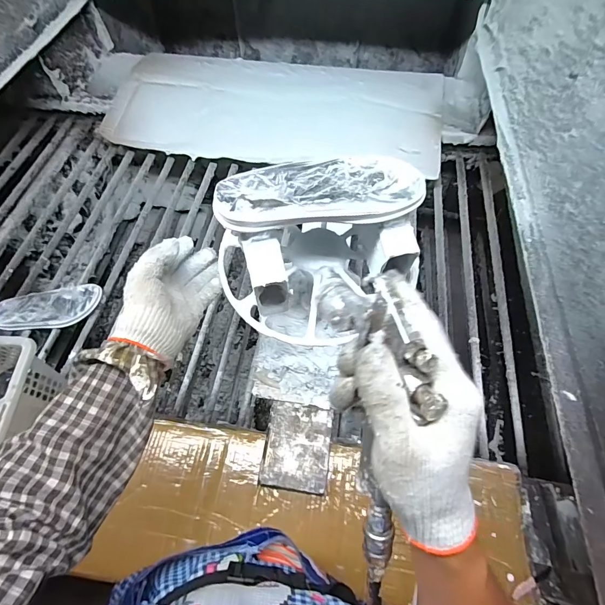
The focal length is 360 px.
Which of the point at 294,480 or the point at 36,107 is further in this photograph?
the point at 36,107

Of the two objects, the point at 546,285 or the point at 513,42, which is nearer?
the point at 546,285

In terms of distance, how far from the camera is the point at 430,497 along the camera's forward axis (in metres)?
0.213

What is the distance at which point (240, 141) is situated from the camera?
104.8cm

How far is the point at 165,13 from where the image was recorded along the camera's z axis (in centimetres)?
147.3

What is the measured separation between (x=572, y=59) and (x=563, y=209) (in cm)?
26.9

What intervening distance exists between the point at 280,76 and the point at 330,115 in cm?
22.3

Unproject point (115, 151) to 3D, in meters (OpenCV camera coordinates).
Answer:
(-0.595, -0.478, 1.124)

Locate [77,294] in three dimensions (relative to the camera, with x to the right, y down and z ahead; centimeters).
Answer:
(-51.3, -1.8, 80.6)

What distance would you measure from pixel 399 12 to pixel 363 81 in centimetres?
56.9

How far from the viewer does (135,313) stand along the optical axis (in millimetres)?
377

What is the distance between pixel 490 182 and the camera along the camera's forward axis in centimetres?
99.6

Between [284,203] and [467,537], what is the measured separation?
1.067 feet

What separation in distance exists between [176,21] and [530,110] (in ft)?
4.898

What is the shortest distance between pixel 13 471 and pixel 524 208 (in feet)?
2.824

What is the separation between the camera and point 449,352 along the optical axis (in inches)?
8.76

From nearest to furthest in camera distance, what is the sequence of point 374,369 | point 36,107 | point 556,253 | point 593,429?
point 374,369, point 593,429, point 556,253, point 36,107

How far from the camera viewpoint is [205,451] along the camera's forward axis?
0.615m

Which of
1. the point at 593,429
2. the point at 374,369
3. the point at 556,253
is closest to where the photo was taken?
the point at 374,369

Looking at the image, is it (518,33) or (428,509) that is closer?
(428,509)

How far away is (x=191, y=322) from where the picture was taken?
1.407 feet

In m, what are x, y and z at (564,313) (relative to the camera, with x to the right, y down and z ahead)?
(0.420, 0.018, 0.581)

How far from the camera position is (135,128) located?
1.083 metres
